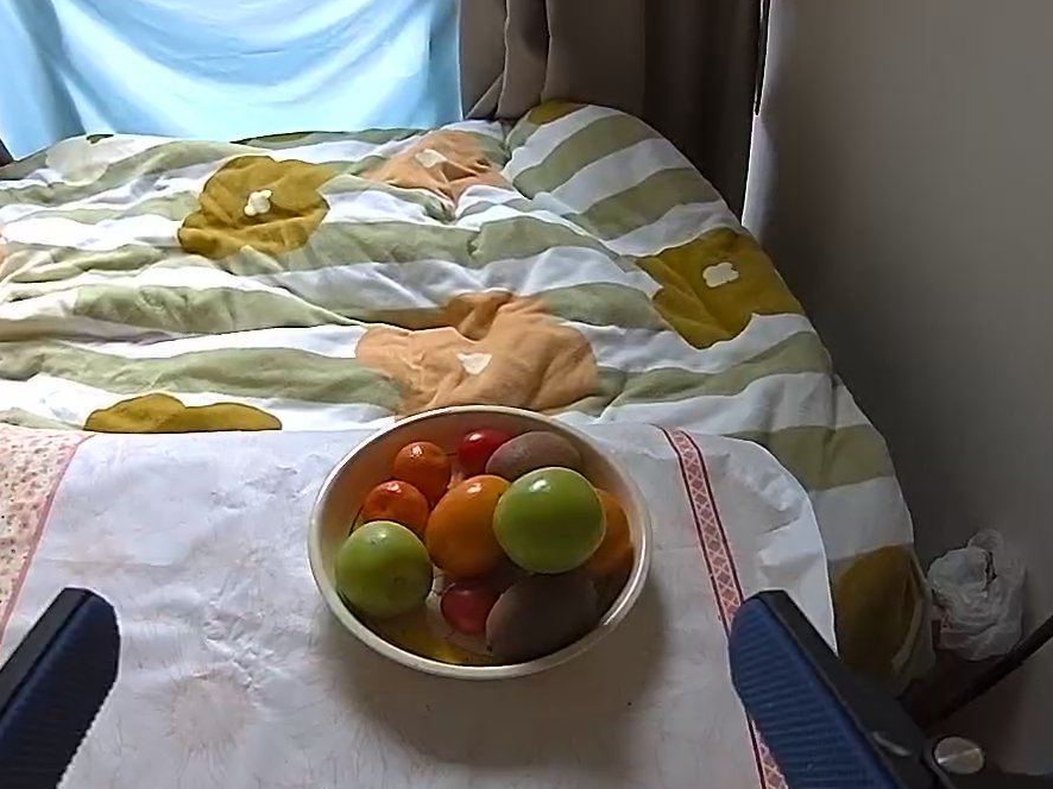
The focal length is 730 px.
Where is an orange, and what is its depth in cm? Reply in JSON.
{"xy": [460, 536], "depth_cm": 38.9}
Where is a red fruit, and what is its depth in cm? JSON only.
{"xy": [473, 450], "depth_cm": 47.3}
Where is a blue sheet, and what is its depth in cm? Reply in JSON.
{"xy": [269, 0], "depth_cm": 139.9}
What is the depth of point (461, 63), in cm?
134.2
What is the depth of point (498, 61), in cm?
128.6
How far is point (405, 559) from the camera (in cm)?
38.2
